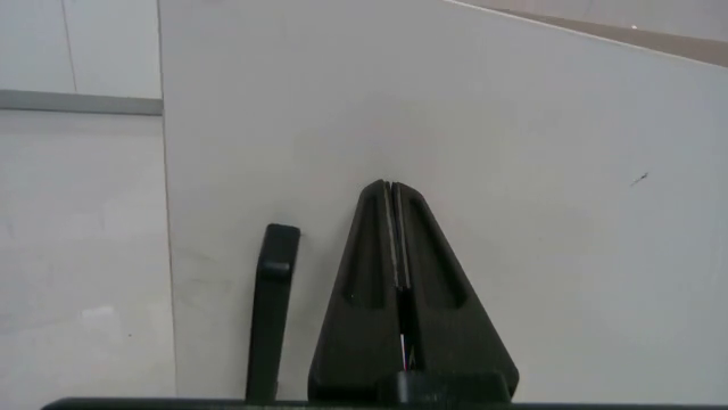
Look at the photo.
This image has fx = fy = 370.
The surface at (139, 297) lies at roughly 0.9 metres from the camera.
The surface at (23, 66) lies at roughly 1.5 metres from the camera.
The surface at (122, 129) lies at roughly 1.7 metres from the camera.
